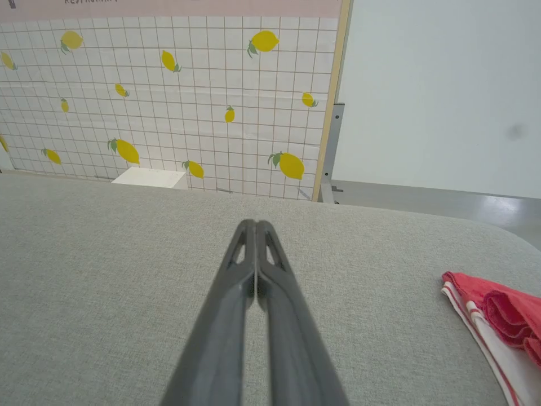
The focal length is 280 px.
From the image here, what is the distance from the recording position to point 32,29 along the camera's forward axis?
77.7 centimetres

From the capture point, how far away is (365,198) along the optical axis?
1.147 m

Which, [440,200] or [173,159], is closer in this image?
[173,159]

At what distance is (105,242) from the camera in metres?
0.321

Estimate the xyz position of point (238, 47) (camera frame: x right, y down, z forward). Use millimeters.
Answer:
(-86, -430, 759)

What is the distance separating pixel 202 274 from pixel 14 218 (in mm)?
296

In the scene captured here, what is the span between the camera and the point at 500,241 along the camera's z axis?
1.322ft

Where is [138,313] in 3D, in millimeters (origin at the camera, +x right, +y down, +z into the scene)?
(-120, 102, 245)

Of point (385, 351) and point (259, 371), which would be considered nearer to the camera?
point (259, 371)

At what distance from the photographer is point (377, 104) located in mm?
956

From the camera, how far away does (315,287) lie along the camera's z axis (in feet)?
0.941

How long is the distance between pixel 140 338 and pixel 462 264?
35.5cm

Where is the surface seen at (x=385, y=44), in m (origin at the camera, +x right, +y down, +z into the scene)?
(0.348, -0.478, 0.863)

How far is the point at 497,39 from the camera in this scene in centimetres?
82.2

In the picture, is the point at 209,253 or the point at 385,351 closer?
the point at 385,351

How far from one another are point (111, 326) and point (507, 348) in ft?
1.106

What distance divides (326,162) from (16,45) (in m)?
1.131

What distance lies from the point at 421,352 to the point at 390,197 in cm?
97.2

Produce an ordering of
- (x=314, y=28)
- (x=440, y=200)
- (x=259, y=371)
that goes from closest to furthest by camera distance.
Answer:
(x=259, y=371), (x=314, y=28), (x=440, y=200)

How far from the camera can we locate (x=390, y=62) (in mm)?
886

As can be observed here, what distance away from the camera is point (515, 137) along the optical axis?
957 millimetres

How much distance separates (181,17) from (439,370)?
0.898 meters

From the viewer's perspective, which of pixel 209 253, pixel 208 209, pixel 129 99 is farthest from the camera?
pixel 129 99
